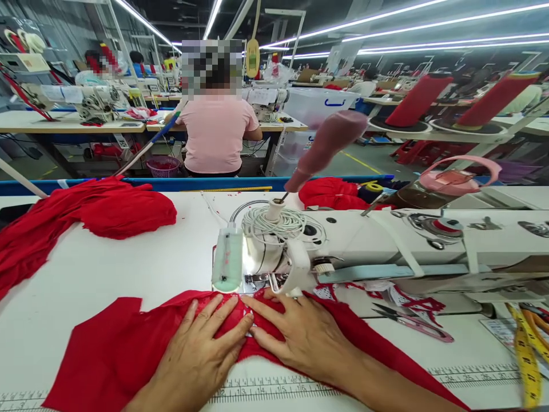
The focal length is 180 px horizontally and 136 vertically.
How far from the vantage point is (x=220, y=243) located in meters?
0.177

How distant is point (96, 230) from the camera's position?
300 mm

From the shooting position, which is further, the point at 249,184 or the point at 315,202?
the point at 249,184

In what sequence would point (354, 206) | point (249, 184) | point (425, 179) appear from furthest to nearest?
point (249, 184) > point (425, 179) > point (354, 206)

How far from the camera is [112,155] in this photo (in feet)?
4.316

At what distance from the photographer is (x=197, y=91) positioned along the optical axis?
3.927 ft

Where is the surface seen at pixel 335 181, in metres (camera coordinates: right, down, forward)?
(0.154, -0.086, 0.539)

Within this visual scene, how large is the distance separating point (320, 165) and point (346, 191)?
41.9 centimetres

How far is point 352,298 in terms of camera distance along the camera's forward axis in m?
0.373

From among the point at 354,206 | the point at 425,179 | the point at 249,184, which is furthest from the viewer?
the point at 249,184

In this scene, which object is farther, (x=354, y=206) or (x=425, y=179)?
(x=425, y=179)

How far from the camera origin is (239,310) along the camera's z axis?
293 millimetres

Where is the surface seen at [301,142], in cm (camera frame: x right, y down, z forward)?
(21.1, -71.2, 165.0)

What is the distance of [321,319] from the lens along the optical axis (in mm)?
273

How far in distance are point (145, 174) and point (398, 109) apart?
1.813 meters

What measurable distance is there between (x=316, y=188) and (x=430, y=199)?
0.973 ft

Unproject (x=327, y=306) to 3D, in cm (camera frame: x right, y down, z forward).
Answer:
(8.0, 21.0, 31.6)

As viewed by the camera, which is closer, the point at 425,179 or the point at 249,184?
the point at 425,179

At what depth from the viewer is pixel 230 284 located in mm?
148

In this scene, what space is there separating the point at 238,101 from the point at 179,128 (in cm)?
36.2

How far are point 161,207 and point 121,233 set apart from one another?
11.3 cm

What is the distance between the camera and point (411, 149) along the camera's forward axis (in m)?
3.068

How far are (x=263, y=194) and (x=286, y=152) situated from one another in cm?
129.6
